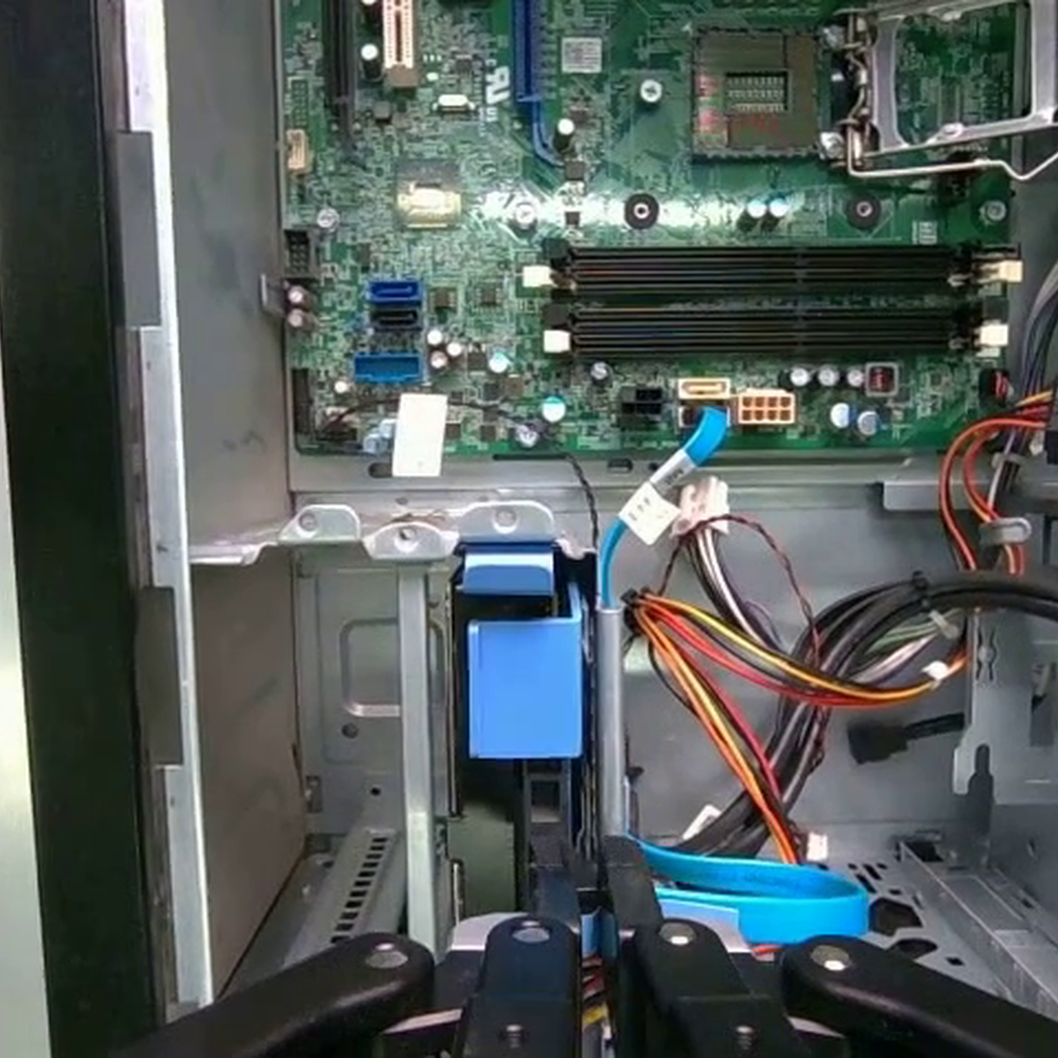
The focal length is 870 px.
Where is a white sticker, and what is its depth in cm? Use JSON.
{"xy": [422, 424], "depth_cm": 23.9}
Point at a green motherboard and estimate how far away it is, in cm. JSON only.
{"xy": [578, 219], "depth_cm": 29.0}
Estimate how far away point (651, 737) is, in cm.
32.0
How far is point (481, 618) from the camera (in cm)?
16.2
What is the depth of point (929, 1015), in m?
0.095
